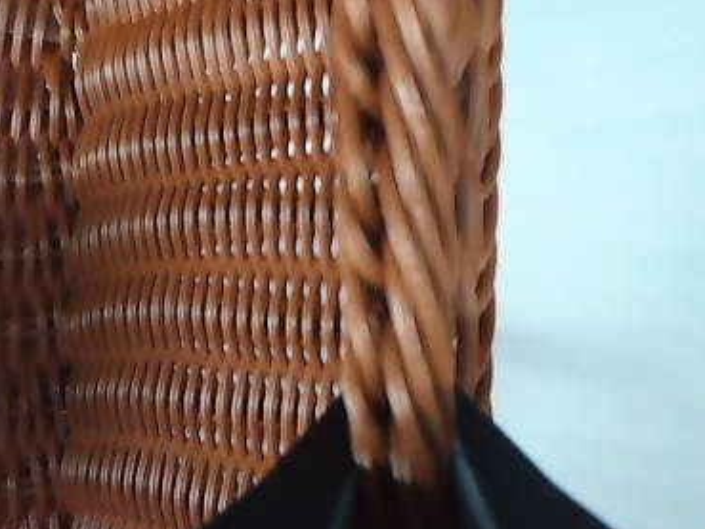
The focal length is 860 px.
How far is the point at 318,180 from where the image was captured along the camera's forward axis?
0.643ft

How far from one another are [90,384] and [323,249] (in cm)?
9.7

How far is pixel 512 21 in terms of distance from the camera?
0.347m

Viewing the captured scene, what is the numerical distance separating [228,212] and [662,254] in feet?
0.493

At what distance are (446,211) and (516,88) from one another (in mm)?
241

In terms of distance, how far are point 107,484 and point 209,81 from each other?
112mm

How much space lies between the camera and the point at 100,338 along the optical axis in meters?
0.248

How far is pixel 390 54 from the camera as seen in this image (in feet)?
0.349

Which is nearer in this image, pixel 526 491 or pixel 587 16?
pixel 526 491

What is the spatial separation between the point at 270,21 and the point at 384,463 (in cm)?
13.4

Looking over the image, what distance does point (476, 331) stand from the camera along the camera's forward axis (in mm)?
145

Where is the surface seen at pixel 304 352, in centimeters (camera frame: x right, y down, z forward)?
(-1.1, 2.0, 19.6)

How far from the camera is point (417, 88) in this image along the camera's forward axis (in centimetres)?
10.7

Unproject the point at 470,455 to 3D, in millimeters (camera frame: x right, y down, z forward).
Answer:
(14, 23, 104)

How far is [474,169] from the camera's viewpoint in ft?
0.430

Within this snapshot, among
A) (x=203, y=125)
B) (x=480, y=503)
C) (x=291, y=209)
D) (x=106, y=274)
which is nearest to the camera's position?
(x=480, y=503)

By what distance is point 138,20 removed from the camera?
239 mm

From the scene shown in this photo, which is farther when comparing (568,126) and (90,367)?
(568,126)

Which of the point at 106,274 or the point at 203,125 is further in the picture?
the point at 106,274

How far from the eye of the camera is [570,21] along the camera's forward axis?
332 millimetres

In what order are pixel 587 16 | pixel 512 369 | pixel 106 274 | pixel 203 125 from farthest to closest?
1. pixel 587 16
2. pixel 512 369
3. pixel 106 274
4. pixel 203 125

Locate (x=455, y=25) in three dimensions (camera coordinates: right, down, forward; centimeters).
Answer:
(1.3, -3.1, 11.1)

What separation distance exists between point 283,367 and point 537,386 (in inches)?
4.93
